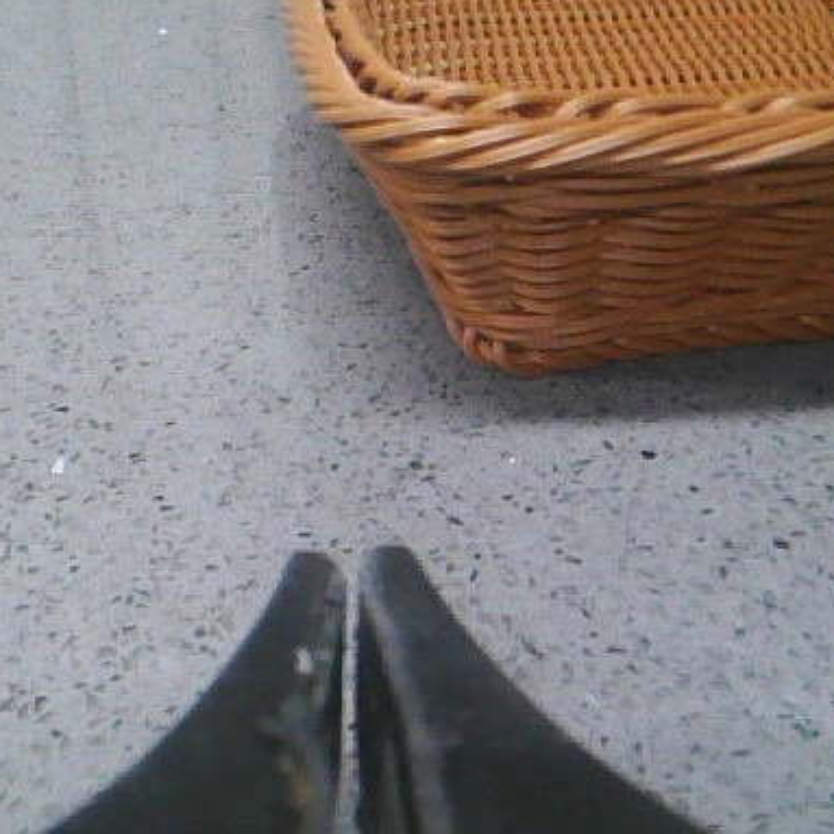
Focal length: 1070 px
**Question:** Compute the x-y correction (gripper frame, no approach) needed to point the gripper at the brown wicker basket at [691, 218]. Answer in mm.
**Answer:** 62 right and 31 up

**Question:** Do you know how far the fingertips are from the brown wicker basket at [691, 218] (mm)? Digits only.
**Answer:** 111

